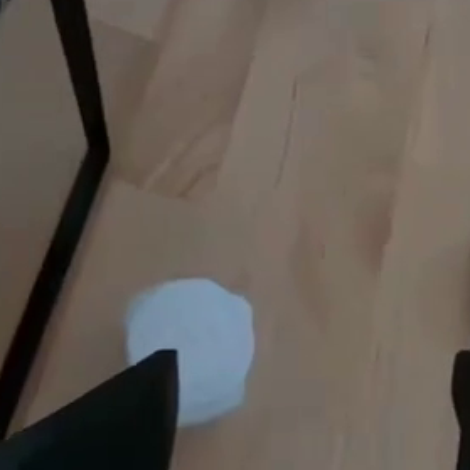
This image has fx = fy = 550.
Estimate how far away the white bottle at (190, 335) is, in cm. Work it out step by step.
Real size ~ 4.9 cm
Endpoints: (190, 278), (190, 425)
Size in the image = 425 - 278 = 147 px
Distance from the camera = focal length * real size / size in the image = 550 * 4.9 / 147 = 18.3 cm
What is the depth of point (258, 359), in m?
0.262
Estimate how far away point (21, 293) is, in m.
0.241
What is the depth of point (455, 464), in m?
0.276
